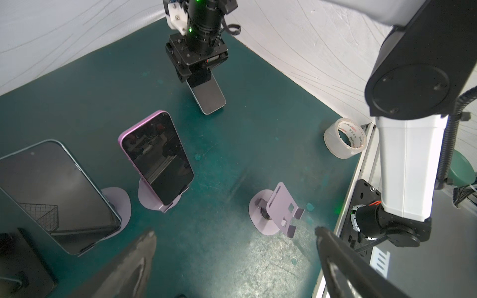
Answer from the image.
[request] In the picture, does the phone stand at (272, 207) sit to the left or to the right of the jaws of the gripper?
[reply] Right
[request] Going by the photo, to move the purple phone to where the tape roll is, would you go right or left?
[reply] Right
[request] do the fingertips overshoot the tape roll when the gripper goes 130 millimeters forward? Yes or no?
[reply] No
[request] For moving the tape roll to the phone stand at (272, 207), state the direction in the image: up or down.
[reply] Down
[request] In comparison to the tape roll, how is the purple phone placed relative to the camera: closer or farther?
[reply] Closer
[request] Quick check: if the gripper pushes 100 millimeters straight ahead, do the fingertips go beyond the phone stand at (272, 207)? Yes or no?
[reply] No
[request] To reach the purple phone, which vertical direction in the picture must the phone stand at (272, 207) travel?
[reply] Up
